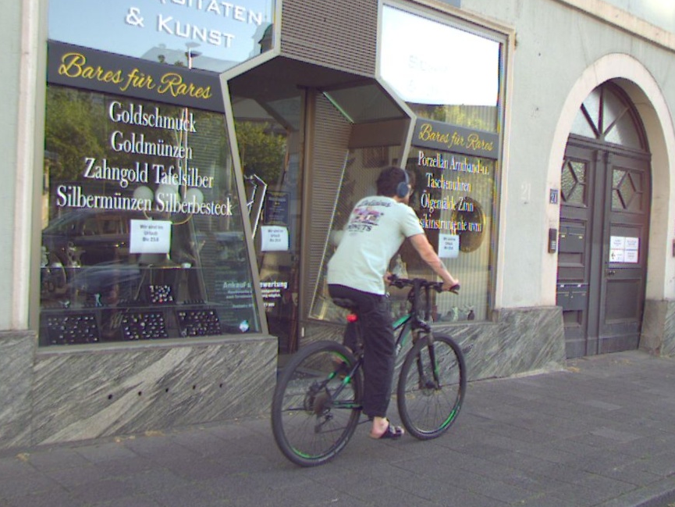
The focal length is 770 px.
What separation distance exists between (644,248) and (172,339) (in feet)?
24.0

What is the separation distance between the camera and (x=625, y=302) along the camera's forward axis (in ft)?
32.9

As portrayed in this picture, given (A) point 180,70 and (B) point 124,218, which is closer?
(A) point 180,70

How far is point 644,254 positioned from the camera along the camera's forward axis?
10.3m

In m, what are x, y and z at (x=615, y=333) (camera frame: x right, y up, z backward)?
(3.48, -0.97, -9.82)

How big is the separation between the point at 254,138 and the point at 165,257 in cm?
617

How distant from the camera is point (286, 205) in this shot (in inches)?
275

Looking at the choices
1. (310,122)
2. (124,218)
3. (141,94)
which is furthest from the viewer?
(310,122)

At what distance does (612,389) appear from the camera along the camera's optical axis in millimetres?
7323

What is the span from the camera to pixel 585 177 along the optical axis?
9261mm

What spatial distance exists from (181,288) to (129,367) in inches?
71.8

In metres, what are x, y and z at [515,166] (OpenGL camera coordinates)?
(1.77, 0.83, -7.80)

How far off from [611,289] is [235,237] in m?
5.19

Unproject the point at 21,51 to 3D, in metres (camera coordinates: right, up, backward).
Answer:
(-1.82, 1.11, -4.41)

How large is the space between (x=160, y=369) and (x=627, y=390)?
4.53 m

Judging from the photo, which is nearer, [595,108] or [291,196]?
[291,196]

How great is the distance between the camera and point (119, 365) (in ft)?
15.9

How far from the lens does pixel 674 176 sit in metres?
10.2

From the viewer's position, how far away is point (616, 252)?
987cm

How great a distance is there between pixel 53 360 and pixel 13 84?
5.12 ft

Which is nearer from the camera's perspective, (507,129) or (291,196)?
(291,196)

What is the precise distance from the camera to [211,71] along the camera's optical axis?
528cm

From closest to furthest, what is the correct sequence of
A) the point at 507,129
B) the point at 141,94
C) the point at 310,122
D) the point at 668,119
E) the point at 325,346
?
the point at 325,346 < the point at 141,94 < the point at 310,122 < the point at 507,129 < the point at 668,119
